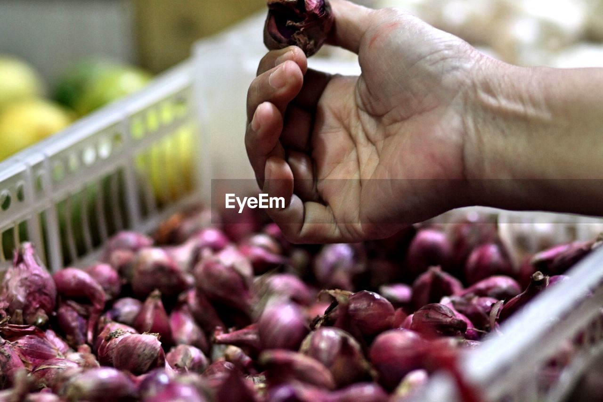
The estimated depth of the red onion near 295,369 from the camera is 50.6 centimeters.
